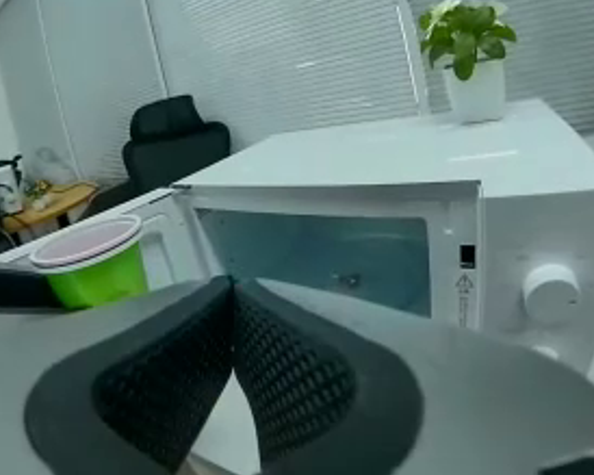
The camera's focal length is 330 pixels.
Input: Based on this photo, what's the distance between pixel column 1, row 155 and pixel column 393, row 31 in m? Round it. Digits only.
Output: 8.4
Input: Based on this photo, what's the distance between pixel column 24, row 178 and pixel column 135, row 122 in m? Round it. Digits only.
Output: 5.6
Input: Based on this photo, what's the distance between pixel column 126, row 185 and pixel column 14, row 163 in m? Round it. Digits only.
Output: 4.1
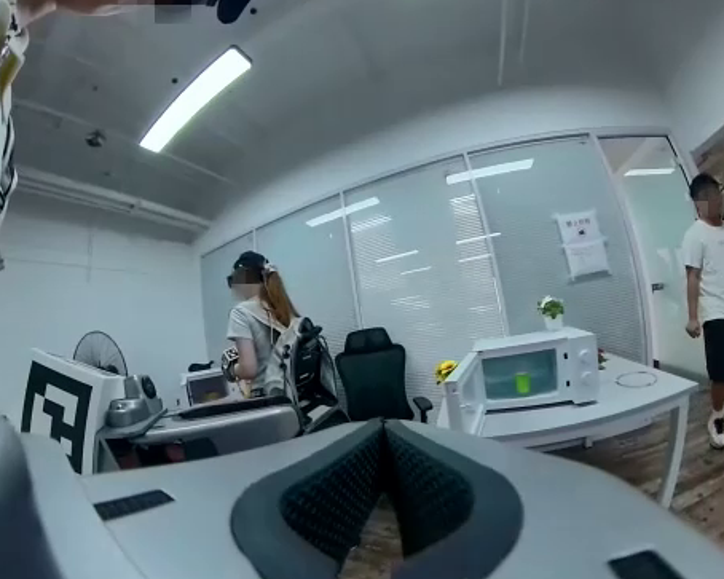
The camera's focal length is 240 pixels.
Input: Based on this photo, what's the distance between the cup at column 522, row 383 and pixel column 338, row 338 in m? Round it. Digits only.
Output: 3.7
Input: Based on this photo, what's the distance between pixel column 367, row 98 and the microwave at column 571, row 362 in m? Round it. Digits only.
Output: 6.7
Input: Based on this photo, what's the distance between pixel column 259, row 93 and pixel column 383, row 315 in m? Round it. Digits only.
Output: 6.6
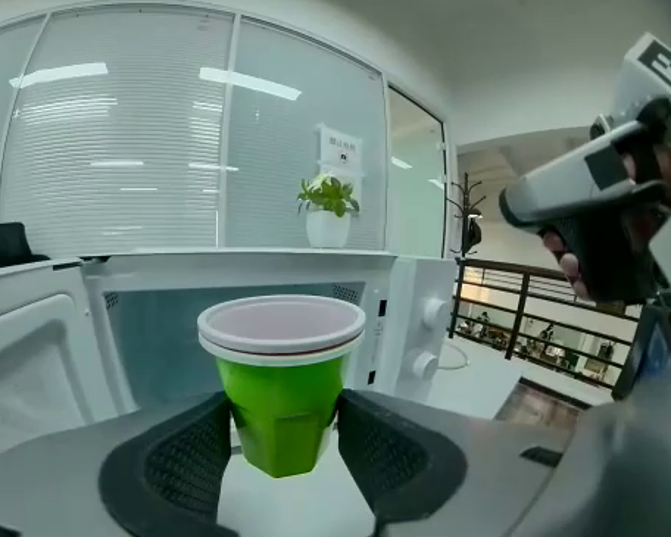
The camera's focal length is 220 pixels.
Input: Based on this photo, what's the distance between pixel column 264, row 221 and pixel column 172, row 189 in m? Round it. Digits only.
Output: 1.1
Input: Based on this photo, what's the distance between pixel column 130, row 112 and pixel column 243, row 168 in m? Round it. Digits only.
Output: 1.5
Input: Based on this photo, what's the distance between pixel column 112, row 199 and pixel column 196, row 158 in m? Round it. Digits only.
Output: 1.0
